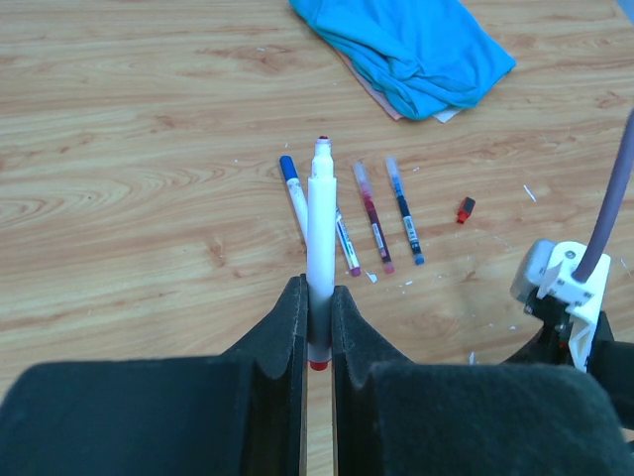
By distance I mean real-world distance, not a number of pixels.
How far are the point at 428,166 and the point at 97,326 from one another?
41.1 centimetres

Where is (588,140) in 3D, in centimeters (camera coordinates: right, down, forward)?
(38.9, -14.8, 55.9)

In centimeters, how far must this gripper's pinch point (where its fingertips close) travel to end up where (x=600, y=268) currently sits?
18.5

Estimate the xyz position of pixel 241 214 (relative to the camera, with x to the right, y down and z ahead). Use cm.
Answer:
(-9.0, -3.0, 42.8)

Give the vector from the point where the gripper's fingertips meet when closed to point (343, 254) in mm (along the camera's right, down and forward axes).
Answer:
(23, -4, 278)

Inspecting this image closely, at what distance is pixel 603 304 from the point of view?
0.455 m

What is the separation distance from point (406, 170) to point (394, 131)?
0.197 feet

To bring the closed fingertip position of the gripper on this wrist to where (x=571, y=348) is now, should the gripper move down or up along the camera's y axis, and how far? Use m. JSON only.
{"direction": "down", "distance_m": 0.051}

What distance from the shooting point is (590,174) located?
1.752 ft

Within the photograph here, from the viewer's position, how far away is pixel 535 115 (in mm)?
561

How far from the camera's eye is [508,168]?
0.514 metres

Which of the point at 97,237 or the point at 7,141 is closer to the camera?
the point at 97,237

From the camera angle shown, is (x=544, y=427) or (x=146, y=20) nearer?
(x=544, y=427)

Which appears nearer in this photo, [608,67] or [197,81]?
[197,81]

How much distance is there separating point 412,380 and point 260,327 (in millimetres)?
68

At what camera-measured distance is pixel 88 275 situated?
378mm

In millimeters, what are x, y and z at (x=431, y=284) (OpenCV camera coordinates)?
(120, 47, 431)

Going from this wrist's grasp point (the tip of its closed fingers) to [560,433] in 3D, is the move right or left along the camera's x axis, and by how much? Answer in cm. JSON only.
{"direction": "right", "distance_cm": 2.0}

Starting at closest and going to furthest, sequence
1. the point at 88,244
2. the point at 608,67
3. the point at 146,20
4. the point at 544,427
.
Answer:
the point at 544,427 → the point at 88,244 → the point at 146,20 → the point at 608,67

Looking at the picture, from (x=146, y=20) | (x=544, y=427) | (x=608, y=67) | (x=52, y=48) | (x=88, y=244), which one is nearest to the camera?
(x=544, y=427)

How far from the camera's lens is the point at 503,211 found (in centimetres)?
48.5

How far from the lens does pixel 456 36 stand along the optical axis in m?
0.563

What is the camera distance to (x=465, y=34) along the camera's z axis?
0.563m

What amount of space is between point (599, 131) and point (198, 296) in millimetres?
609

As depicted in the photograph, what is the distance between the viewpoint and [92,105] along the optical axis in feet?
1.486

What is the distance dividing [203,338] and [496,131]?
46.5 centimetres

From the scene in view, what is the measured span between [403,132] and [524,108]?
20.4 centimetres
